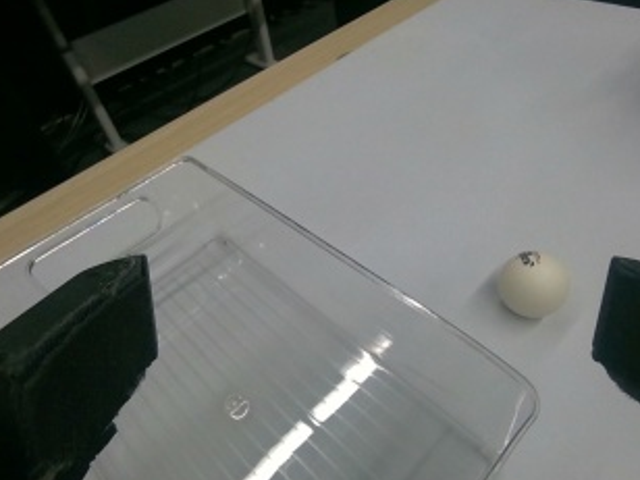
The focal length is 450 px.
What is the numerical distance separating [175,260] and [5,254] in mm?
178

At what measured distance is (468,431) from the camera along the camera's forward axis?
9.64 inches

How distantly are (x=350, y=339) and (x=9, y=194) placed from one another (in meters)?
1.395

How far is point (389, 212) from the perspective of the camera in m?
0.364

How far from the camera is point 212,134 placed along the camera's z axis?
0.506 metres

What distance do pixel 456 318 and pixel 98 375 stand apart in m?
0.257

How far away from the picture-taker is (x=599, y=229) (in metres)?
0.324

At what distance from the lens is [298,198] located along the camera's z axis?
0.392 metres

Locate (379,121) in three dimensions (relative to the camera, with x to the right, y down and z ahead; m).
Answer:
(0.060, -0.119, 0.452)

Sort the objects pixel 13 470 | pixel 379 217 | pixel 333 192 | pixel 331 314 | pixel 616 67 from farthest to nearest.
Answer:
pixel 616 67 → pixel 333 192 → pixel 379 217 → pixel 331 314 → pixel 13 470

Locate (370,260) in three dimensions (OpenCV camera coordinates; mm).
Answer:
(38, 15, 335)

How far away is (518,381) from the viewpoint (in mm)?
258

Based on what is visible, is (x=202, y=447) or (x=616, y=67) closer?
(x=202, y=447)

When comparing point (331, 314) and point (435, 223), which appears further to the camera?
point (435, 223)

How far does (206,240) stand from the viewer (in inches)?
14.62

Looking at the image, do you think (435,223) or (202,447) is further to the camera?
(435,223)

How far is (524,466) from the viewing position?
23.0cm

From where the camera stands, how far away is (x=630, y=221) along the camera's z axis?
12.80 inches

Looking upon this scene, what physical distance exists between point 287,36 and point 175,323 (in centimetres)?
214.9

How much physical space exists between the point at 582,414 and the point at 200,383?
0.224m

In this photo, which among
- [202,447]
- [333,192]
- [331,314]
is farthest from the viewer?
[333,192]

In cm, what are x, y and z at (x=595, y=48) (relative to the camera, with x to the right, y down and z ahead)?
(30.7, -21.3, 49.0)

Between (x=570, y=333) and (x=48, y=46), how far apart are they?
1709 mm
